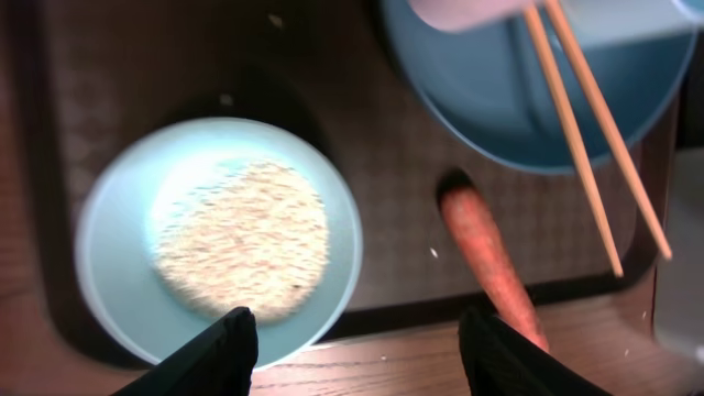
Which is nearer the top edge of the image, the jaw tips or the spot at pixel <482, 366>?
The jaw tips are closer to the top edge than the spot at pixel <482, 366>.

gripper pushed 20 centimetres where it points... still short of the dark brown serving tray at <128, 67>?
no

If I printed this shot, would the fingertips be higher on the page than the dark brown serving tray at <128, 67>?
No.

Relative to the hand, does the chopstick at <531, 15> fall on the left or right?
To grasp the chopstick at <531, 15>, the jaws have to slide right.

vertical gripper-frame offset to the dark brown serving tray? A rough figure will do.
In the gripper frame, the vertical correction needed to align with the dark brown serving tray is 5 centimetres up.

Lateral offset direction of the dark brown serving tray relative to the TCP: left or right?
To center on the dark brown serving tray, the arm must translate left.

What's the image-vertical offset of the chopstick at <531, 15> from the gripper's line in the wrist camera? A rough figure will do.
The gripper's vertical error to the chopstick at <531, 15>, expressed in its own frame, is 8 centimetres up.

